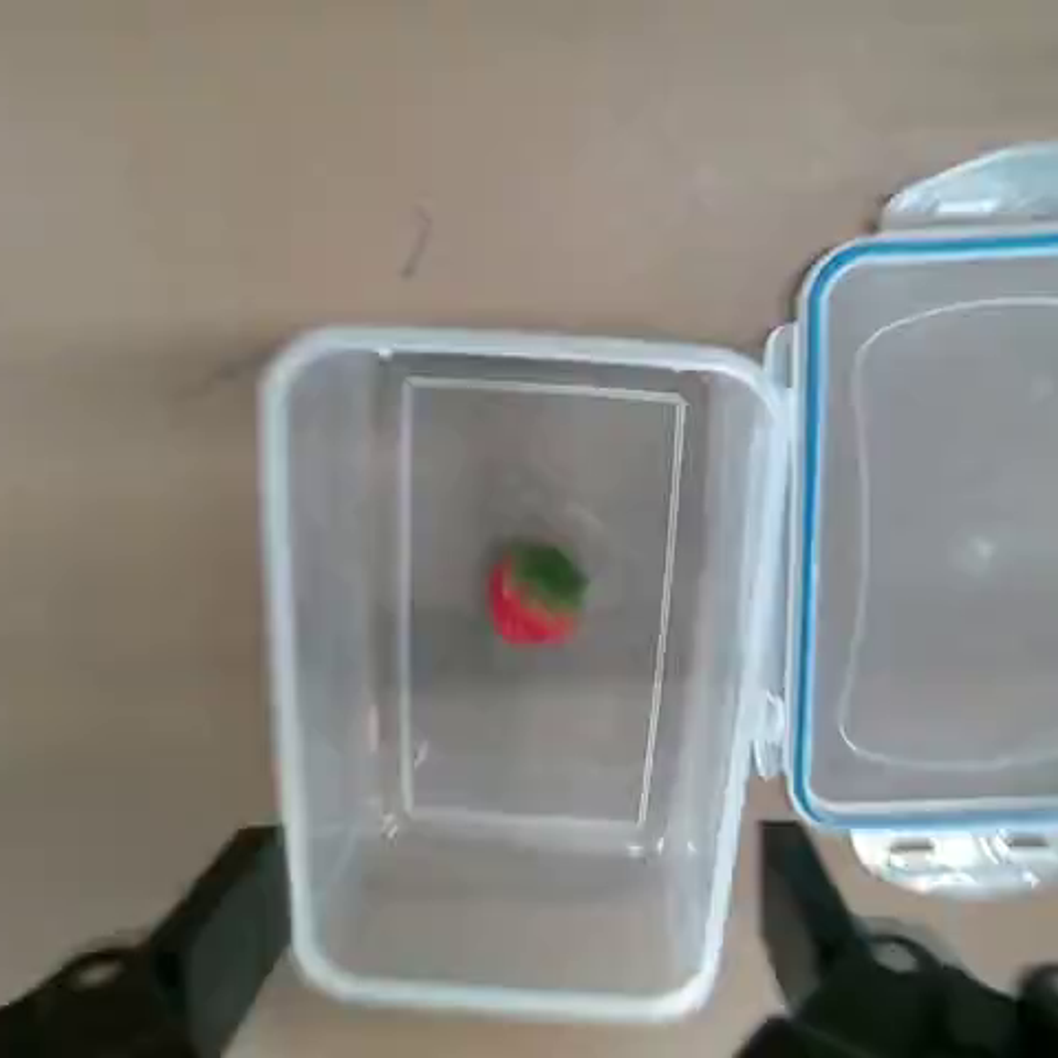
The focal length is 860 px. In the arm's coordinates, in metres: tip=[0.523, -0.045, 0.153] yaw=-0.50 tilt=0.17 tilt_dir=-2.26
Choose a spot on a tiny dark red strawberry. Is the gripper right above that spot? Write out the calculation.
Tiny dark red strawberry: pixel (532, 591)
Where the gripper would land: (563, 589)
Offset right in the picture: about -0.010 m
Offset up in the picture: about -0.001 m
Picture right, in the arm's axes = (cos(yaw), sin(yaw)) = (cos(-0.50), sin(-0.50)) = (0.878, -0.479)
Picture up, in the arm's axes = (-sin(yaw), cos(yaw)) = (0.479, 0.878)
Move = offset right * picture right + offset up * picture up = -0.010 * (0.878, -0.479) + (-0.001) * (0.479, 0.878) = (-0.009, 0.004) m
New position = tip + move = (0.523, -0.045) + (-0.009, 0.004) = (0.514, -0.041) m
Distance to move = sqrt((-0.009)^2 + 0.004^2) = 0.010 m
Lined up (within 0.02 m)? 0.010 < 0.02, so yes
